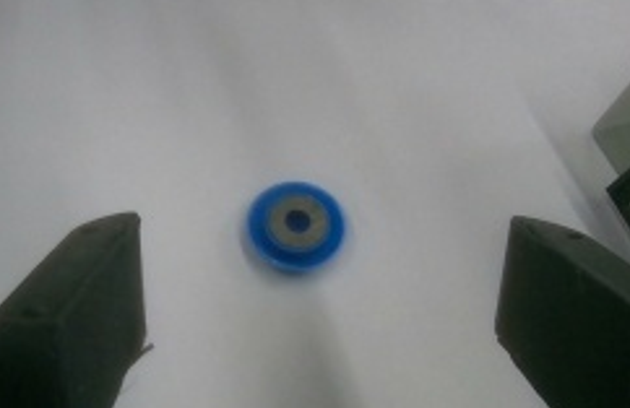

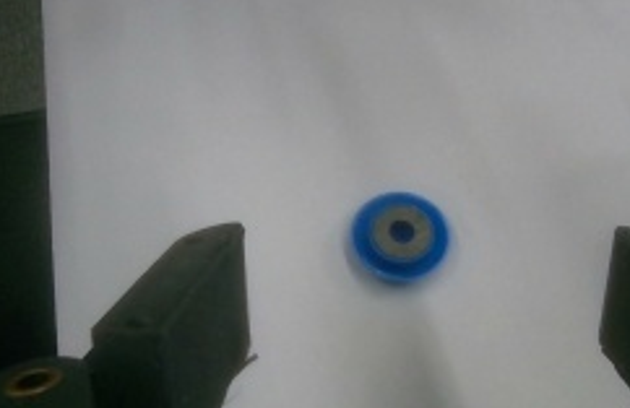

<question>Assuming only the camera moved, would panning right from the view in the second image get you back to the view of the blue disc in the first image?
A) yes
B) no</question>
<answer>A</answer>
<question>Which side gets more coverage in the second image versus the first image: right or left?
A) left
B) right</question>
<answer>A</answer>
